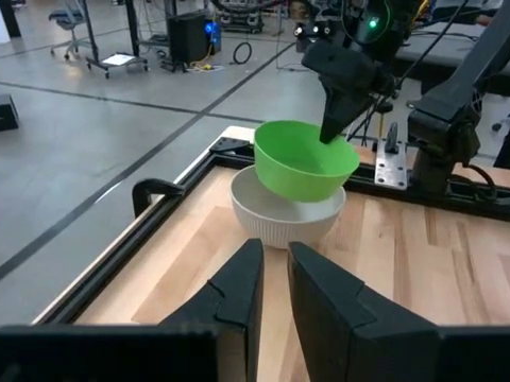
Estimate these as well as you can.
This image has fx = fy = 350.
Operator: Is the 6 cm opening of the gripper wide enough for the green bowl at (287,150)? Answer yes or no.
Robot: no
Operator: what move in the camera's directions, left/right, up/down and forward/back, gets the green bowl at (287,150) to where the pale white bowl at (296,224) is? (Unit: cm)
Robot: right 0.6 cm / down 8.9 cm / back 3.9 cm
